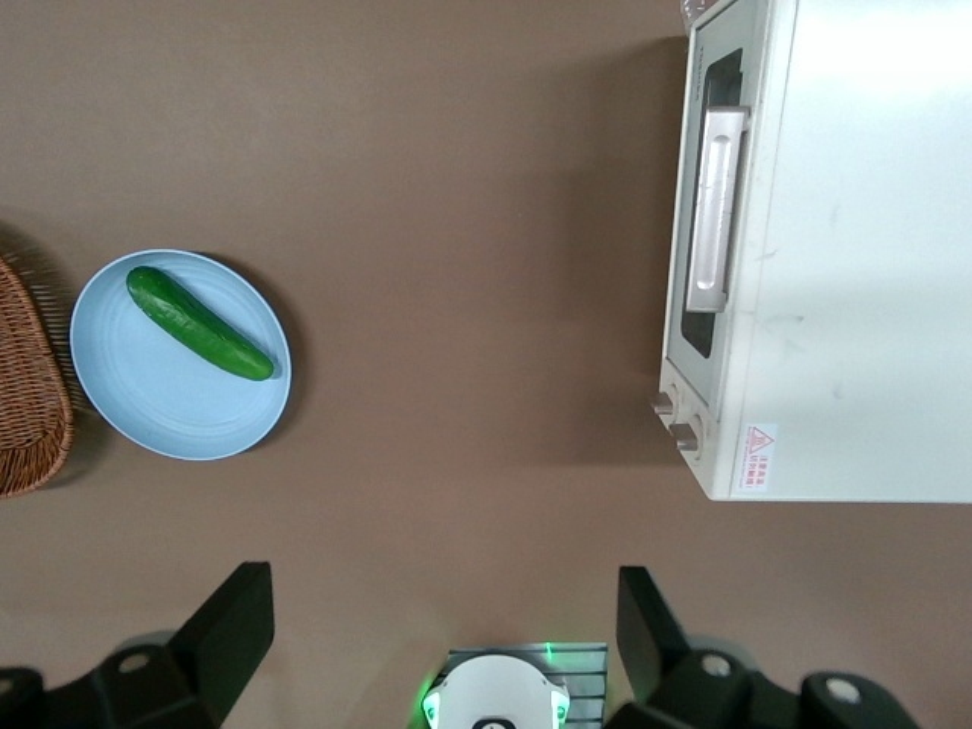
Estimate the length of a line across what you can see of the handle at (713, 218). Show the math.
Actual size ~ 13.3 cm
Edges: (702, 312), (727, 107)
Apparent size = sqrt((727 - 702)**2 + (312 - 107)**2) = 207 px
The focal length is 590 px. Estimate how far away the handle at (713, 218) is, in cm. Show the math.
Distance = focal length * actual size / apparent size = 590 * 13.3 / 207 = 37.9 cm
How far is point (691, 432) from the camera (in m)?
0.474
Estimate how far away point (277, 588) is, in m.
0.713
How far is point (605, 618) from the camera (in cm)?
72.6
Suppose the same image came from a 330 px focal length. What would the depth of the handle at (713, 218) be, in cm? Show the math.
Distance = focal length * actual size / apparent size = 330 * 13.3 / 207 = 21.2 cm
